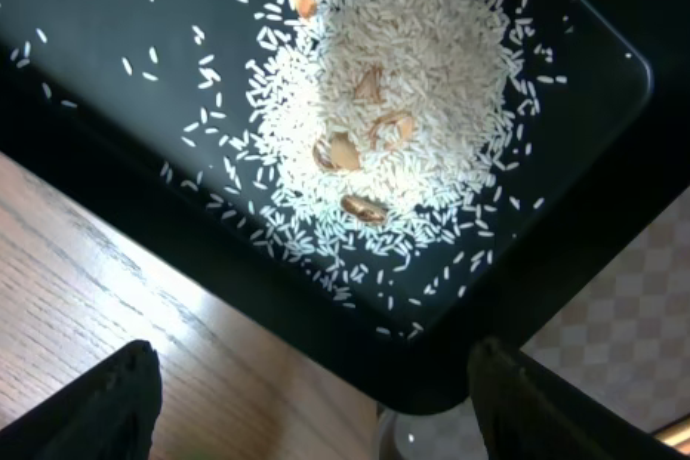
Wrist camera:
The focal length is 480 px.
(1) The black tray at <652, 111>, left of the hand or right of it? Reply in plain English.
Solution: The side of the gripper that the black tray at <652, 111> is on is the right.
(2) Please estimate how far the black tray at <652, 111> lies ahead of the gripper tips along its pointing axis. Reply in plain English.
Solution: The along-axis distance from the fingertips to the black tray at <652, 111> works out to 12.5 cm.
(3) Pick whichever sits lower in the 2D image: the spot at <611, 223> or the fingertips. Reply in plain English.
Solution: The fingertips are lower in the 2D image.
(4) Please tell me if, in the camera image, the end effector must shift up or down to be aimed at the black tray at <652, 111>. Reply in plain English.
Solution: Per the wrist feed, pointing the jaws at the black tray at <652, 111> needs a move up.
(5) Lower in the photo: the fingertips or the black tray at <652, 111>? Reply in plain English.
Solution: The fingertips are lower in the photo.
